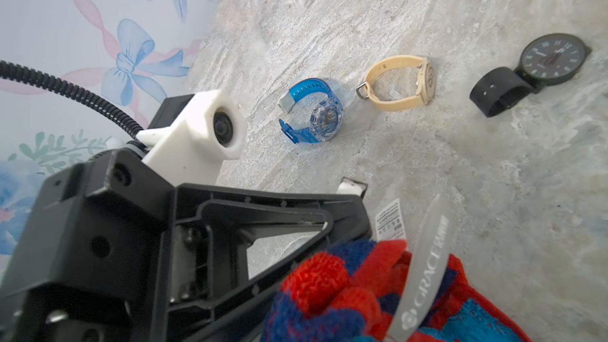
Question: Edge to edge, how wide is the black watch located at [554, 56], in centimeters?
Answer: About 3.2 centimeters.

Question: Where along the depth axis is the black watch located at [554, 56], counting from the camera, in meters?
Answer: 0.205 meters.

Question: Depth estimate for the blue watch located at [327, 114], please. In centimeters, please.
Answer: I'd estimate 28.3 centimeters.

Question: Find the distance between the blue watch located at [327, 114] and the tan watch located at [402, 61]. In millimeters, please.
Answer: I get 88 millimeters.

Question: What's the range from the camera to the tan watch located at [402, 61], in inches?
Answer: Estimated at 10.6 inches.

